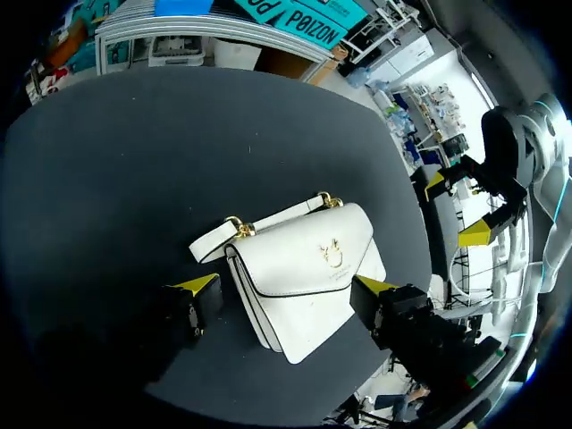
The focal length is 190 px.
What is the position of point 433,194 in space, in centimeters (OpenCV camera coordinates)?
(21.2, -2.7, 21.1)

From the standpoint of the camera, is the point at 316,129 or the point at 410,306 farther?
the point at 316,129

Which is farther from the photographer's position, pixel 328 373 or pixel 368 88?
pixel 368 88

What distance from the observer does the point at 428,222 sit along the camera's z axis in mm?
838

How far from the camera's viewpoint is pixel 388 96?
3.05m

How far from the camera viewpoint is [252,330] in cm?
19.0

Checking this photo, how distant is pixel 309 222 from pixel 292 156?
5.01 inches

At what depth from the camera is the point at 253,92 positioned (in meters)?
0.29

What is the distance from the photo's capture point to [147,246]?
155 mm

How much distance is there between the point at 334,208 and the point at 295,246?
0.10m

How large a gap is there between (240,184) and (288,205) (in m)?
0.07

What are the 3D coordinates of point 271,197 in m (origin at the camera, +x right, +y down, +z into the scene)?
(-0.019, -0.020, 0.252)

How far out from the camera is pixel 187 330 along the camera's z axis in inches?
2.55

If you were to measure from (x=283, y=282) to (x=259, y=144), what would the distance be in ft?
0.65

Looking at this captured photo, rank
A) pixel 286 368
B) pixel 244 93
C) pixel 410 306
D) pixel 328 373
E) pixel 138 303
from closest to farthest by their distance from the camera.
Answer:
pixel 410 306 < pixel 138 303 < pixel 286 368 < pixel 328 373 < pixel 244 93

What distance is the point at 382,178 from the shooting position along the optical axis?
452mm

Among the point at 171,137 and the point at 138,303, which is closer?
the point at 138,303

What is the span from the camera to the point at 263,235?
0.614ft

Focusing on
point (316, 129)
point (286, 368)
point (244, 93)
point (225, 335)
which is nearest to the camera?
point (225, 335)

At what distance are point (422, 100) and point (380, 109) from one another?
4.547ft

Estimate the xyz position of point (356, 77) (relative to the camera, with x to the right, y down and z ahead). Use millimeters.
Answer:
(1230, -2366, 2506)

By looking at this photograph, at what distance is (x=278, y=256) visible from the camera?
17.8cm

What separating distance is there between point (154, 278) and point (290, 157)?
0.829ft
